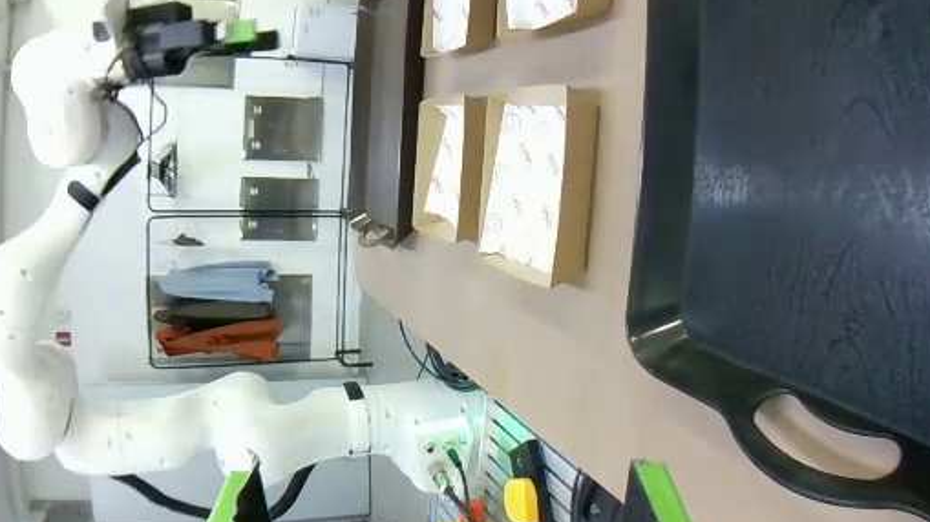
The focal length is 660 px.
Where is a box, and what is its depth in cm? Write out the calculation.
Position in the image: (541, 157)
Opposite edges: (530, 282), (545, 86)
Apparent size = √((545 - 530)² + (282 - 86)²) = 197 px
True size ≈ 14.9 cm
Depth = focal length × true size / apparent size = 660 × 14.9 / 197 = 49.9 cm
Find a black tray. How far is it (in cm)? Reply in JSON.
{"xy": [382, 103], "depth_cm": 94.7}
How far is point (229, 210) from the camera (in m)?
3.980
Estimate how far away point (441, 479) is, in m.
0.974
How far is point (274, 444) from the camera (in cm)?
90.0
